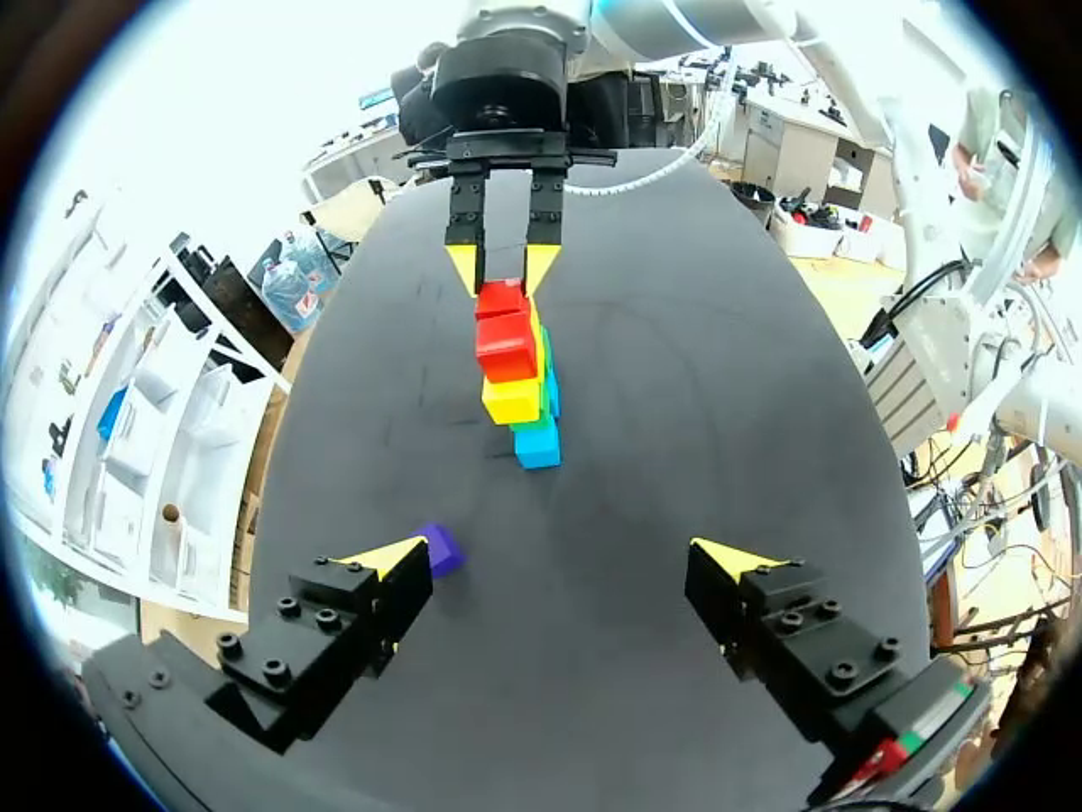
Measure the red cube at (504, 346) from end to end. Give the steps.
True size ≈ 4.0 cm
Edges: (500, 315), (510, 380)
Size in the image = √((510 - 500)² + (380 - 315)²) = 66 px
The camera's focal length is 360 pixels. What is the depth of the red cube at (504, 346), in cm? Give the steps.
Distance from the camera = focal length × true size / size in the image = 360 × 4.0 / 66 = 21.8 cm
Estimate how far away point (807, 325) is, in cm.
32.2
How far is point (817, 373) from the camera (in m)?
0.29
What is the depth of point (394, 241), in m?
0.52
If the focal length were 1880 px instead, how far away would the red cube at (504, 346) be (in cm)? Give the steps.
Distance from the camera = focal length × true size / size in the image = 1880 × 4.0 / 66 = 113.9 cm
